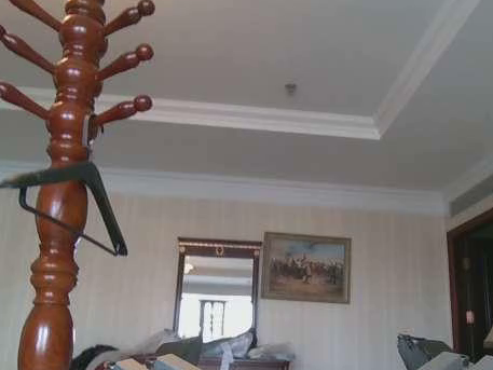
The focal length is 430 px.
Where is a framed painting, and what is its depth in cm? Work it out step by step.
Location: (305, 268)
Endpoints: (263, 265), (349, 270)
Size in the image = √((349 − 263)² + (270 − 265)²) = 86 px
Physical size ≈ 80.1 cm
Distance from the camera = focal length × physical size / size in the image = 430 × 80.1 / 86 = 400.5 cm
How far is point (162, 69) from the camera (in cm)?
265.2
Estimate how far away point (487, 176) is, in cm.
347.6
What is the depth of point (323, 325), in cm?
381.6
